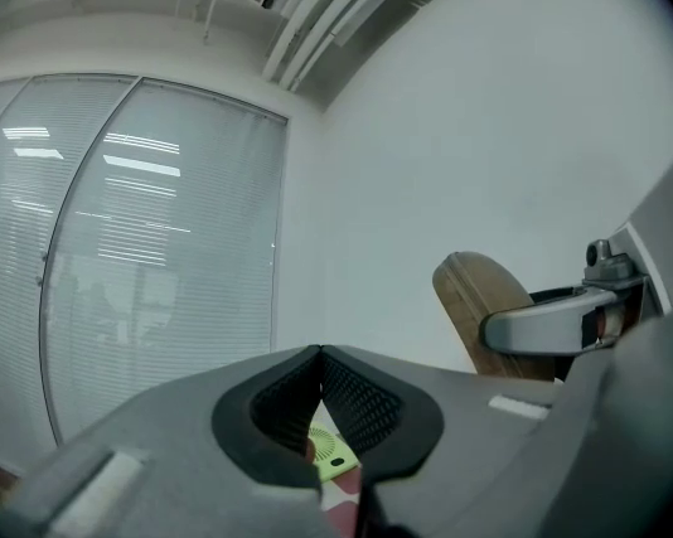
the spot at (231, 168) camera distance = 83 cm.
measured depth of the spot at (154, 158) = 59 cm.
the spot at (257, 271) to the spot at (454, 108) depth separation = 36 cm.
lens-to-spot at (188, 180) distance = 69 cm.
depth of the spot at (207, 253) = 72 cm.
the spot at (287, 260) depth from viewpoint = 94 cm.
